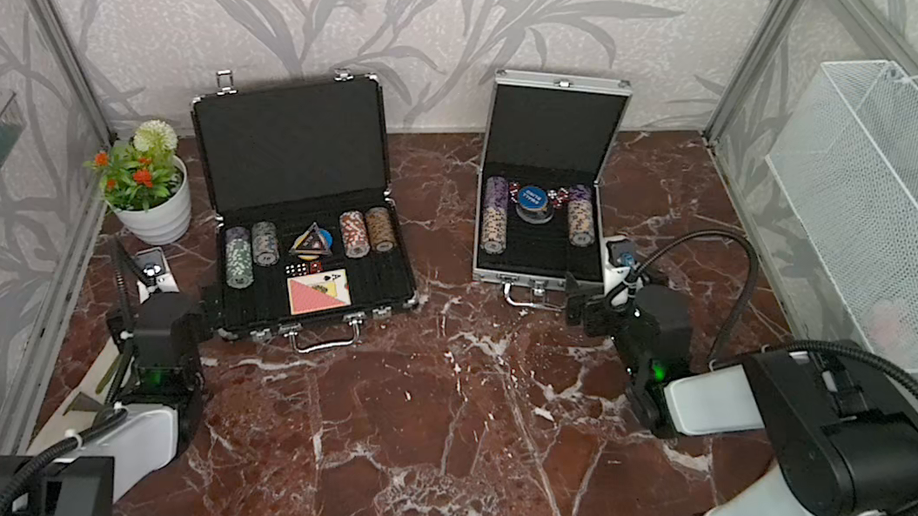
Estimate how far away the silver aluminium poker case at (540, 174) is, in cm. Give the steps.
Opposite edges: (480, 165), (600, 183)
Physical span ≈ 21.1 cm
Span in the image = √((600 − 480)² + (183 − 165)²) = 121 px
Focal length ≈ 640 px
Depth = focal length × physical span / span in the image = 640 × 21.1 / 121 = 111.6 cm
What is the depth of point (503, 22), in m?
1.10
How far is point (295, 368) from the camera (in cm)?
92.9
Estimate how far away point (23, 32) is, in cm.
101.2
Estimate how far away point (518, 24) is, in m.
1.10
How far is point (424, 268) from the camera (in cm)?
103.9
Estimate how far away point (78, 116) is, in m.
1.18
